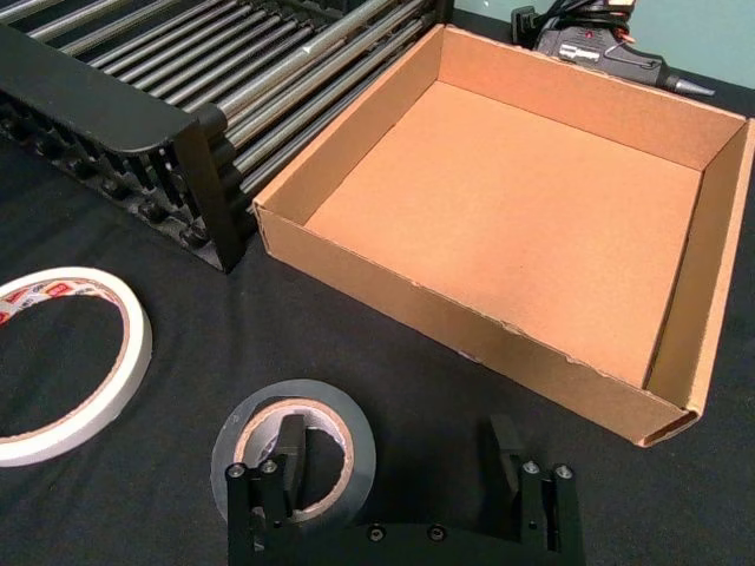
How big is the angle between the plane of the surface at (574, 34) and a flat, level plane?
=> 47°.
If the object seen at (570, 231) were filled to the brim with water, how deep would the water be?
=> 3.9 cm.
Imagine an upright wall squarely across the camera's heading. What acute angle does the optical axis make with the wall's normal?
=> 54°.
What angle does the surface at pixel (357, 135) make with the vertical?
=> 0°.
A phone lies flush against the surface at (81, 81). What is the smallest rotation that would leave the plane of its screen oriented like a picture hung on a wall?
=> 90°.
